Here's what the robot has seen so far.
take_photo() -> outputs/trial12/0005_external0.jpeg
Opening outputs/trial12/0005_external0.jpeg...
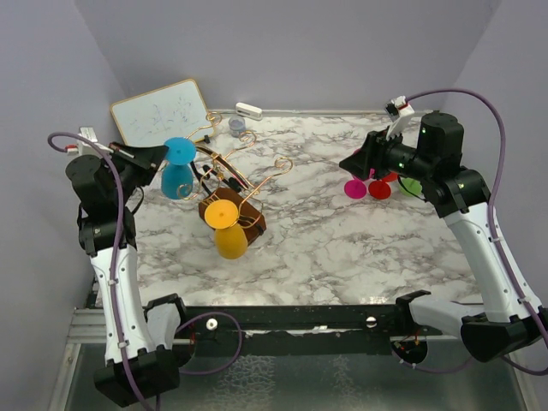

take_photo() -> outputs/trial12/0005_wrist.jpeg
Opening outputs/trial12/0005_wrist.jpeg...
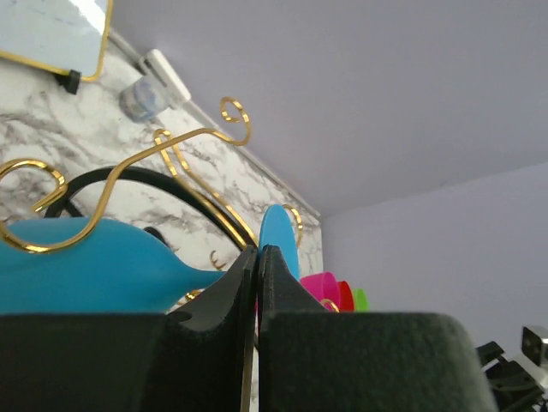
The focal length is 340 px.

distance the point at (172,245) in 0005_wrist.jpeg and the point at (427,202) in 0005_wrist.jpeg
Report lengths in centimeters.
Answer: 78.0
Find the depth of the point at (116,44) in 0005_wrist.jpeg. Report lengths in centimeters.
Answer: 57.0
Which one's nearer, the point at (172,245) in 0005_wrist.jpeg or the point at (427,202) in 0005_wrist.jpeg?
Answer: point at (172,245) in 0005_wrist.jpeg
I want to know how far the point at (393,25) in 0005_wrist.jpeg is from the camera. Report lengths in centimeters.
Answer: 55.6
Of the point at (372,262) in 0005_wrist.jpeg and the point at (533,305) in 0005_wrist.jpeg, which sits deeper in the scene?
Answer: point at (372,262) in 0005_wrist.jpeg
